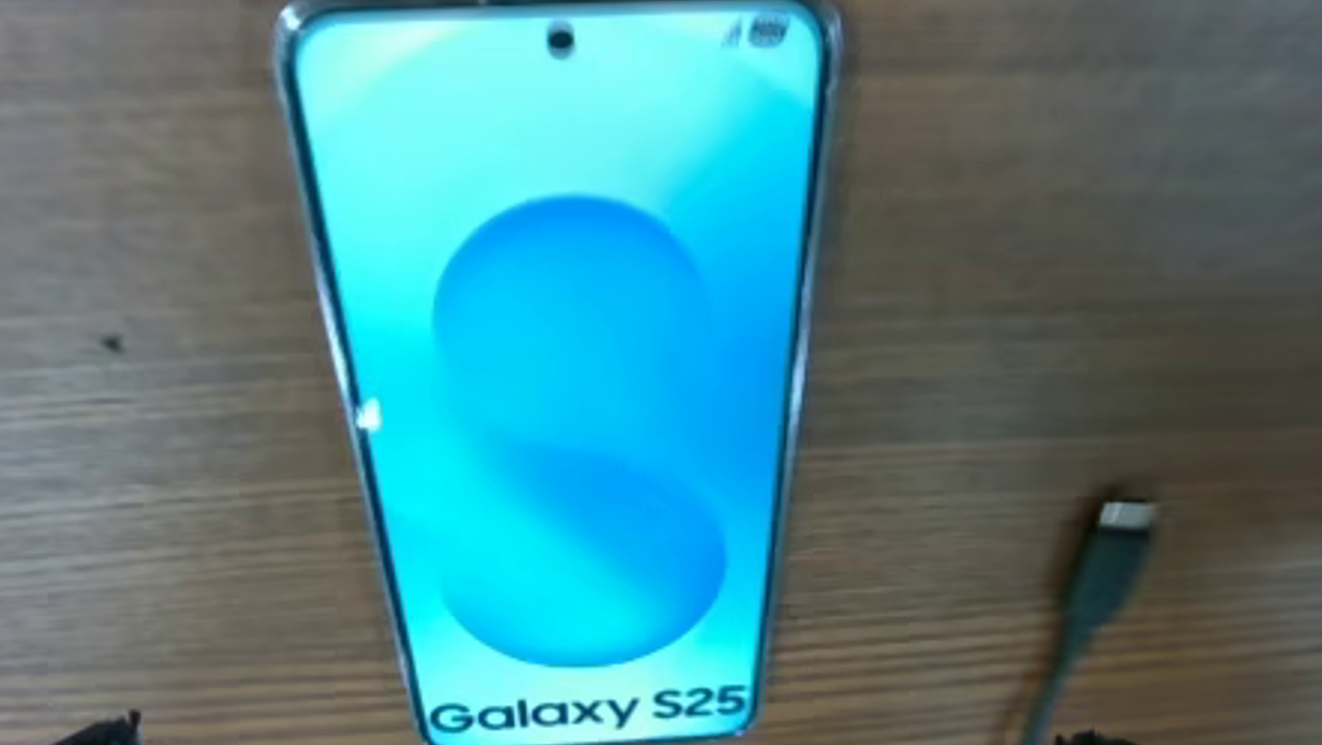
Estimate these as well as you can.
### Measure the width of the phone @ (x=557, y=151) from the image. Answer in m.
Width-wise, the phone @ (x=557, y=151) comes in at 0.072 m.

